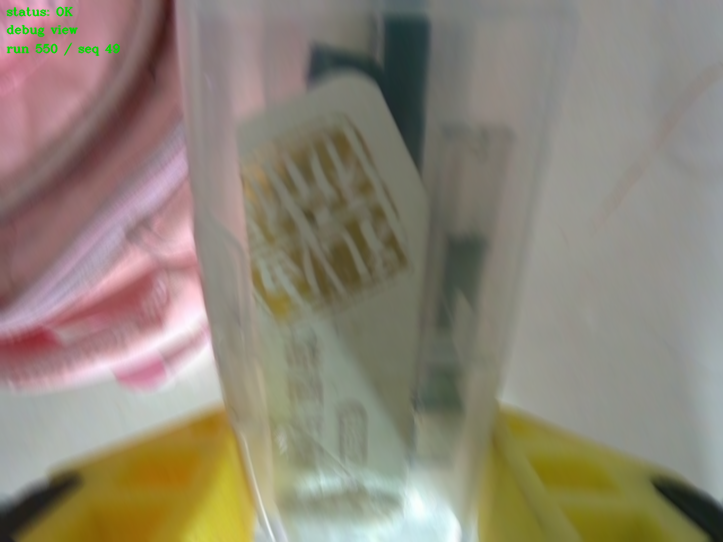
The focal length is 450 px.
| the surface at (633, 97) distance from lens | 155 mm |
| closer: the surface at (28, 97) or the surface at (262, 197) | The surface at (262, 197) |
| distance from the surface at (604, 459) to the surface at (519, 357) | 137 mm |
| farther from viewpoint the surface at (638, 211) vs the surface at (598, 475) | The surface at (638, 211) |
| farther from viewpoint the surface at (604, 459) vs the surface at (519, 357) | The surface at (519, 357) |
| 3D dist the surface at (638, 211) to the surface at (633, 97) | 42 mm |
